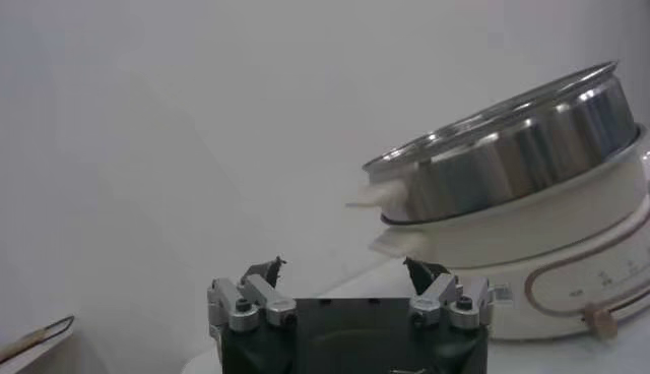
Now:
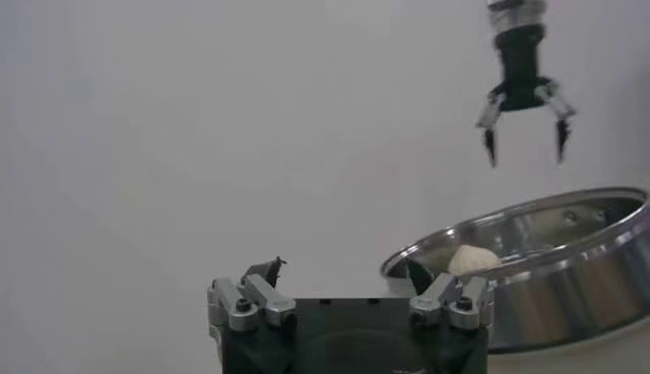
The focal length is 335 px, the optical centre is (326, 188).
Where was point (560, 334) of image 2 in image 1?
[524, 188]
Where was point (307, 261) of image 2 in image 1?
[288, 183]
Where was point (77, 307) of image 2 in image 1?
[61, 238]
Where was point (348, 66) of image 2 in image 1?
out of view
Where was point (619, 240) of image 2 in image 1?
[580, 96]
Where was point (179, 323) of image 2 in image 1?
[166, 249]
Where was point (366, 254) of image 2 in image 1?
[346, 173]
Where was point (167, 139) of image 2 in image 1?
[132, 63]
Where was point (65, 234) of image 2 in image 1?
[36, 166]
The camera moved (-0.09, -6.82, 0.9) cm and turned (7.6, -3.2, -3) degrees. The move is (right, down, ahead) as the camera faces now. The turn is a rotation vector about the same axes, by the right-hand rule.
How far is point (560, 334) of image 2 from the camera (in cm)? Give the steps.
Same point in image 1: (524, 188)
Lens distortion: small
Corrected for the turn = (524, 188) rotated by (-7.6, 3.2, 3) degrees = (551, 245)
Disparity in y = 245 - 334 = -89 px
Pixels from centre = 245 - 188 = 57 px
Depth = (focal length * move down - pixels from centre * move ahead) / disparity = (335 * (-6.82) - 57 * 0.9) / (-89) = (-2284.7 - 51.3) / (-89) = -2336 / (-89) = 26.2 cm
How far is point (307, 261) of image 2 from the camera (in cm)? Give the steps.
Same point in image 1: (288, 183)
Lens distortion: small
Corrected for the turn = (288, 183) rotated by (-7.6, 3.2, 3) degrees = (306, 226)
Disparity in y = 226 - 261 = -35 px
Pixels from centre = 226 - 188 = 38 px
Depth = (focal length * move down - pixels from centre * move ahead) / disparity = (335 * (-6.82) - 38 * 0.9) / (-35) = (-2284.7 - 34.2) / (-35) = -2318.9 / (-35) = 66.3 cm
